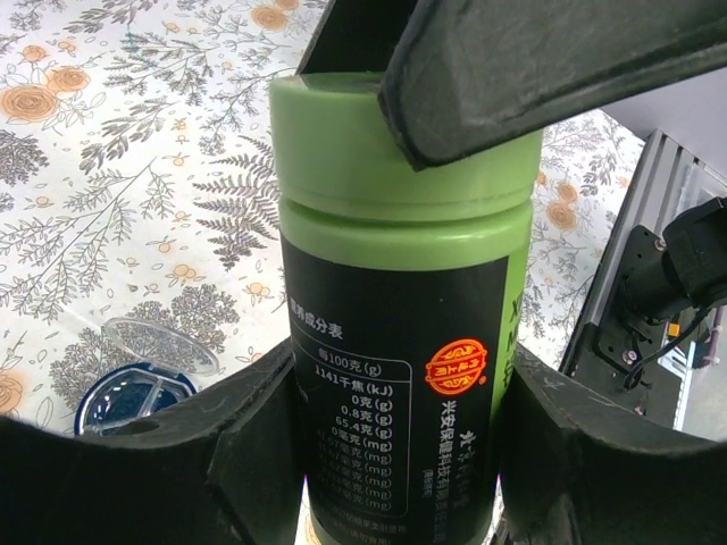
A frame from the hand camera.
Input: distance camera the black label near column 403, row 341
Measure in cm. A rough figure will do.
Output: 8 centimeters.
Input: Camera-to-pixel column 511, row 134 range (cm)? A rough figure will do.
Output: 6 centimeters.
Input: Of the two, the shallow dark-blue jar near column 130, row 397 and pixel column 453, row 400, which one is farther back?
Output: The shallow dark-blue jar near column 130, row 397.
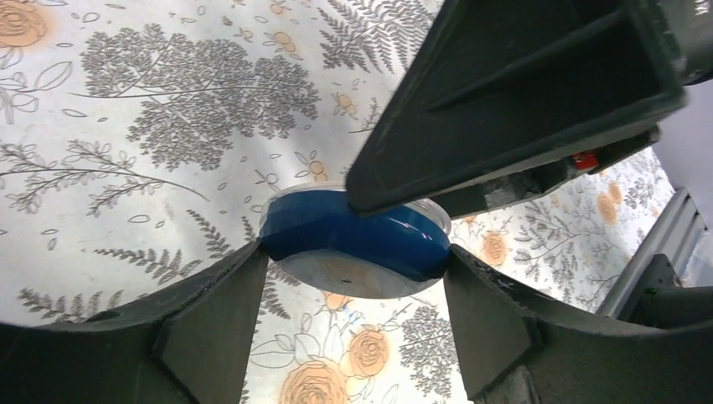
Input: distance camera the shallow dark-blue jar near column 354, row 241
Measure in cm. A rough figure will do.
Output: 11 centimeters.
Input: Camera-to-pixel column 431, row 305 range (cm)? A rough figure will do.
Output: 25 centimeters.
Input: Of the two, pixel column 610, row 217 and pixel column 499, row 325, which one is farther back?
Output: Pixel column 610, row 217.
